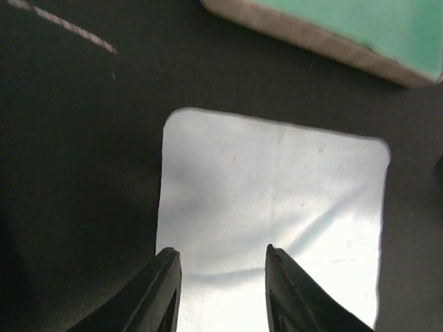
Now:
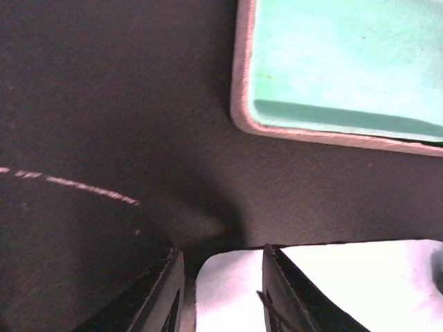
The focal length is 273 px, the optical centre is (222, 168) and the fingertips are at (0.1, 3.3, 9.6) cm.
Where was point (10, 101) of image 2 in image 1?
out of view
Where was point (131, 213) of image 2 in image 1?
[110, 60]
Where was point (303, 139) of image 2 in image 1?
[256, 23]
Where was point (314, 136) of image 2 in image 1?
[264, 14]
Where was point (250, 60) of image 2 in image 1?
out of view
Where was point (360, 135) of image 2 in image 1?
[300, 21]
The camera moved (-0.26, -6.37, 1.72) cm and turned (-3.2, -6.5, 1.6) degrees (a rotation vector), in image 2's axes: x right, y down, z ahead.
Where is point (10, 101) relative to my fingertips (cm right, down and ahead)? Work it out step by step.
Same point in image 1: out of view, so can't triangulate
Estimated depth: about 8.1 cm
Right of the camera = (x - centre x) * depth / focal length = (10 - 222) * 8.1 / 273 = -6.3 cm
Down from the camera = (y - centre y) * depth / focal length = (101 - 168) * 8.1 / 273 = -2.0 cm
Offset = (right, down, depth) - fingertips = (-6.3, -2.0, 8.1) - (0.1, 3.3, 9.6) = (-6.4, -5.3, -1.5) cm
If I closed now, would that point be between the fingertips? no
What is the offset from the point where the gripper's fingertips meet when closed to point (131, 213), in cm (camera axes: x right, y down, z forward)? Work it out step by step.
Same point in image 1: (110, 60)
Lens distortion: small
Without the rotation = (110, 60) rotated by (3.2, 6.5, -1.6) degrees = (140, 49)
Disparity in y = 49 - 213 = -164 px
Pixels from centre = 49 - 168 = -119 px
Depth = (focal length * move down - pixels from centre * move ahead) / disparity = (273 * (-6.37) - (-119) * 1.72) / (-164) = (-1739.01 - (-204.68)) / (-164) = -1534.33 / (-164) = 9.4 cm
Right of the camera = (x - centre x) * depth / focal length = (131 - 222) * 9.4 / 273 = -3.1 cm
Down from the camera = (y - centre y) * depth / focal length = (213 - 168) * 9.4 / 273 = 1.5 cm
Offset = (right, down, depth) - fingertips = (-3.1, 1.5, 9.4) - (0.1, 3.3, 9.6) = (-3.2, -1.8, -0.2) cm
If I closed now, would that point be between the fingertips? maybe
